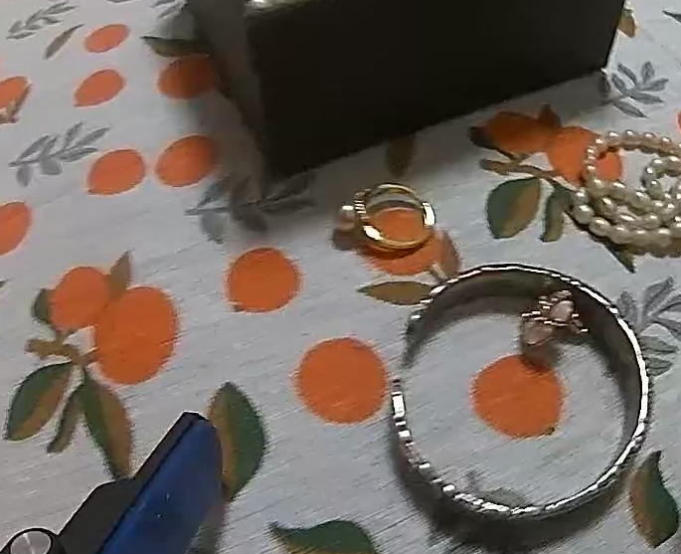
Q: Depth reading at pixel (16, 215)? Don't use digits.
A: eighteen centimetres
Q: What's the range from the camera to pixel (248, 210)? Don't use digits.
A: seventeen centimetres
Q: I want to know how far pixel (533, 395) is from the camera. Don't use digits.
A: thirteen centimetres
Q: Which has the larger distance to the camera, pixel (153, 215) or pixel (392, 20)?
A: pixel (153, 215)
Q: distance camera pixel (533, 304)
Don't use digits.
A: fifteen centimetres
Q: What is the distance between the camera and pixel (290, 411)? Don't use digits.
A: fourteen centimetres
